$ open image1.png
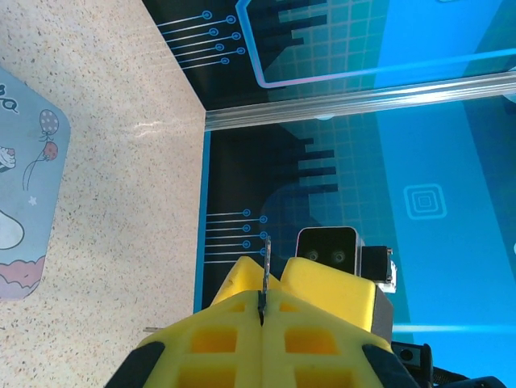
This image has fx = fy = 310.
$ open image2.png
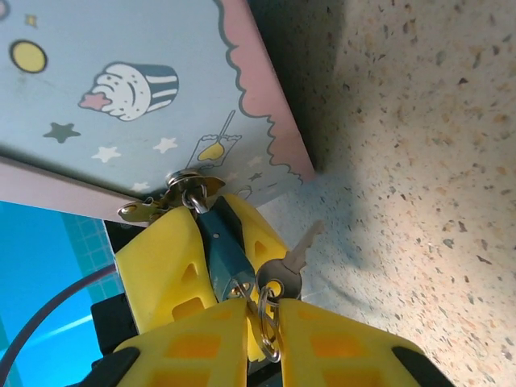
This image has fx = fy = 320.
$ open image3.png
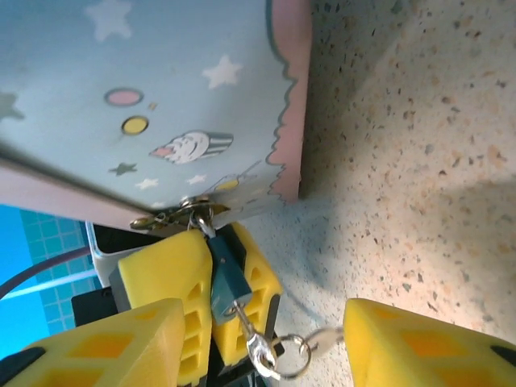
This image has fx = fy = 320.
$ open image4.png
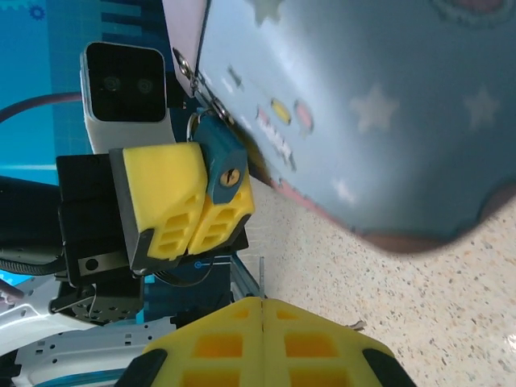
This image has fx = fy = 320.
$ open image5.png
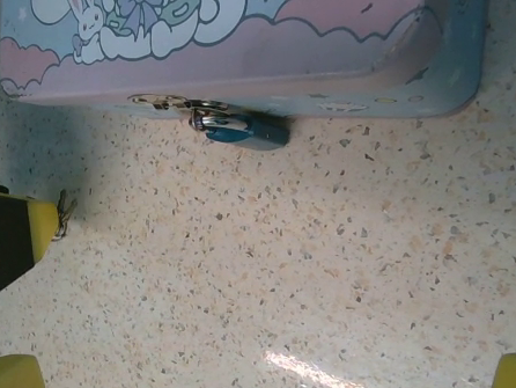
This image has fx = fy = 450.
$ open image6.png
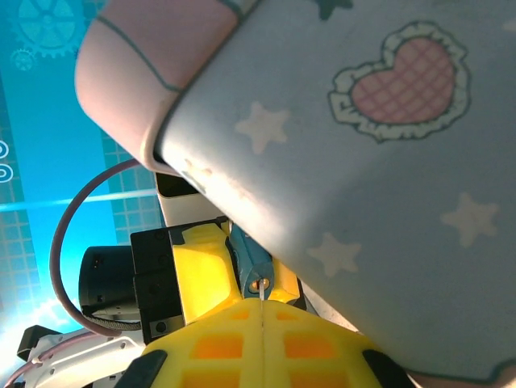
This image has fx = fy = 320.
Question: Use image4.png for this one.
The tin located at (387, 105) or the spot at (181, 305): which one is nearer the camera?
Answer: tin located at (387, 105)

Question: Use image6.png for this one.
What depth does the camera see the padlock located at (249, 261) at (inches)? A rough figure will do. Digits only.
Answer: 5

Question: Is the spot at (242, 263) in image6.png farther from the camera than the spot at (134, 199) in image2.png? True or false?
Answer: True.

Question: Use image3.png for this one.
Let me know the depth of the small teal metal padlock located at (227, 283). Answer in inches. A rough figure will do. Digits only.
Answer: 4

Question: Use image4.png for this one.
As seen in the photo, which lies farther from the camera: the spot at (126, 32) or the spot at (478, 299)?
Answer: spot at (126, 32)

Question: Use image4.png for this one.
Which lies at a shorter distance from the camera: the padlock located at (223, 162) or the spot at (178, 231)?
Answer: padlock located at (223, 162)

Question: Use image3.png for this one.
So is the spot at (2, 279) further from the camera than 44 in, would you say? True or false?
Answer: False.

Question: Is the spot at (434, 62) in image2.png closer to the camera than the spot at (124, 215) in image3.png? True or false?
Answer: True.

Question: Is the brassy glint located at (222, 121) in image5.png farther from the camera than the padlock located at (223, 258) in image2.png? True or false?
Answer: True.

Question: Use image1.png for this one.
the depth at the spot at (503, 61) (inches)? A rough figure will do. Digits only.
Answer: 26

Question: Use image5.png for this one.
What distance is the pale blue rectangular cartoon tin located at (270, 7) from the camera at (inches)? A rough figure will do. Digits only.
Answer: 4

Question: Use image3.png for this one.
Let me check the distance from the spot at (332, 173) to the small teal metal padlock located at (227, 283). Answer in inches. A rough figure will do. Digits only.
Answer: 3

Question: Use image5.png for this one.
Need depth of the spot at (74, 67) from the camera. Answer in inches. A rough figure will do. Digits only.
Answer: 6

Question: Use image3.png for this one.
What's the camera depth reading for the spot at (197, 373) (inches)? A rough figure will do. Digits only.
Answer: 5

